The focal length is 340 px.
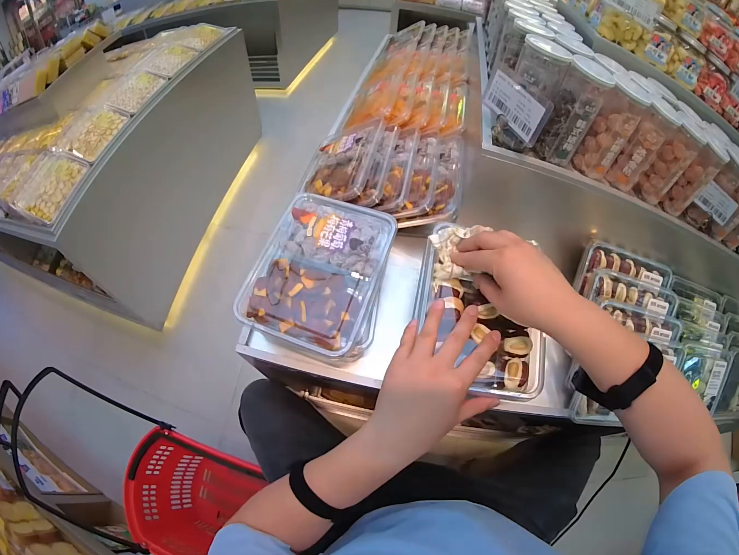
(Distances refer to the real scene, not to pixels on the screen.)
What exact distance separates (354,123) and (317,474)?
0.627 meters

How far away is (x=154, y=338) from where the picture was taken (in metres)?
1.099

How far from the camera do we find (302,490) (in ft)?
1.009

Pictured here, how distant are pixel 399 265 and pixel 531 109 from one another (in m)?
0.317

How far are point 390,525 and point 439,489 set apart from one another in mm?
188

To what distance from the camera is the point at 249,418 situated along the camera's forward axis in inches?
23.09

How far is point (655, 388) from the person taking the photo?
0.678 feet

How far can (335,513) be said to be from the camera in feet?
1.287

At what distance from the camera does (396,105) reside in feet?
2.058

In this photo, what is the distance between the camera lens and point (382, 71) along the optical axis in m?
0.767

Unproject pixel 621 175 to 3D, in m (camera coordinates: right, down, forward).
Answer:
(0.353, -0.146, 0.365)

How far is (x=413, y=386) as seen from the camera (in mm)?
310

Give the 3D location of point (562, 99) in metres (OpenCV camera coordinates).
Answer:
(0.232, -0.218, 0.321)

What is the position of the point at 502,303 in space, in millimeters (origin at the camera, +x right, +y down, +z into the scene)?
(134, 26, 325)

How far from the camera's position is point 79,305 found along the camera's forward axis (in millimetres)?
1014

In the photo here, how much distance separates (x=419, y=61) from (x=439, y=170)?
15.85 inches
